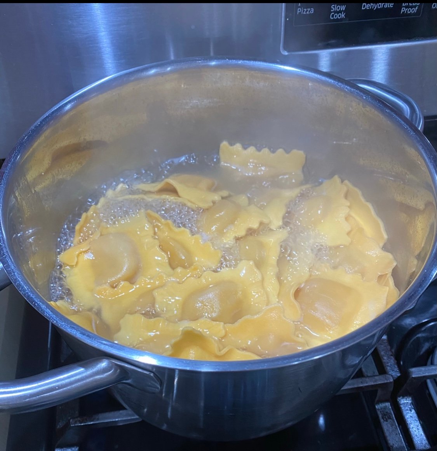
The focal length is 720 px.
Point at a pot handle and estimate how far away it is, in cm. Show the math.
Location: (394, 100)
Edge pixels: (349, 78), (422, 119)
Size in pixels = √((422 − 349)² + (119 − 78)²) = 84 px
Physical size ≈ 5.5 cm
Depth = focal length × physical size / size in pixels = 720 × 5.5 / 84 = 47.1 cm
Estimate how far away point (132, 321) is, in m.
0.443
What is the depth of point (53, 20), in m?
0.455
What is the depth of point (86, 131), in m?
0.491
